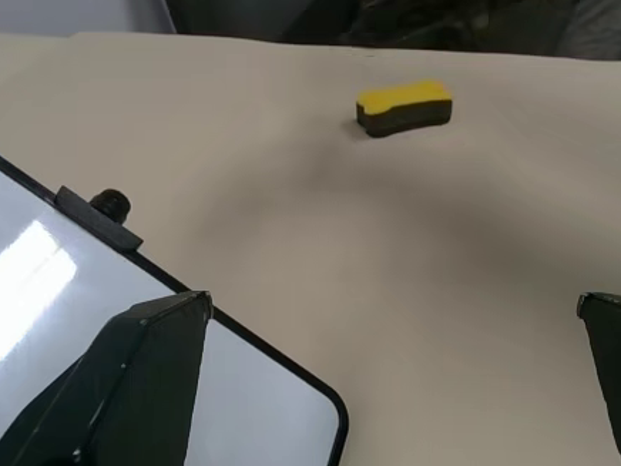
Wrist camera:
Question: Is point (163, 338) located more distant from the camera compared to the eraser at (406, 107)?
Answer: No.

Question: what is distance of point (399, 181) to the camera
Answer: 389 mm.

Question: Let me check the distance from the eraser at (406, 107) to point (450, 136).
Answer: 41 mm.

